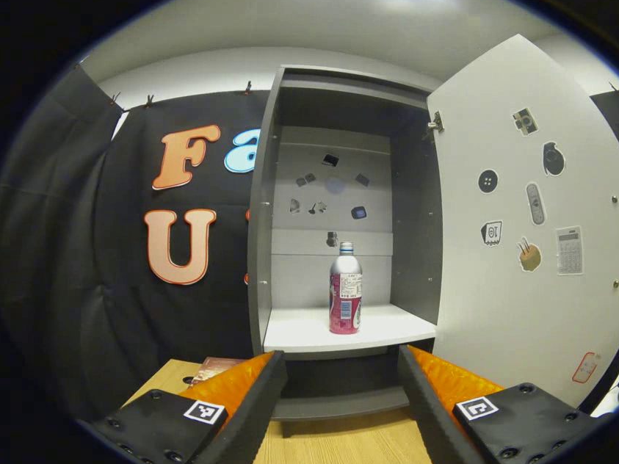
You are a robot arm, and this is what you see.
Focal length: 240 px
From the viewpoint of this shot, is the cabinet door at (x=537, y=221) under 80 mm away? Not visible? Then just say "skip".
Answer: no
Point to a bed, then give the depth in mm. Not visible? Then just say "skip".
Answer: skip
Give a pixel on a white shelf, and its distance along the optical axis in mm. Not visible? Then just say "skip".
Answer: (x=310, y=337), 398 mm
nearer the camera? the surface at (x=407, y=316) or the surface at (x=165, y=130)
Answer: surface at (x=407, y=316)
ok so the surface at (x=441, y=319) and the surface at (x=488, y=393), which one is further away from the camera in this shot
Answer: surface at (x=441, y=319)
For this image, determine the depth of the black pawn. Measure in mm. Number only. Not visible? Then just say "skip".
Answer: skip
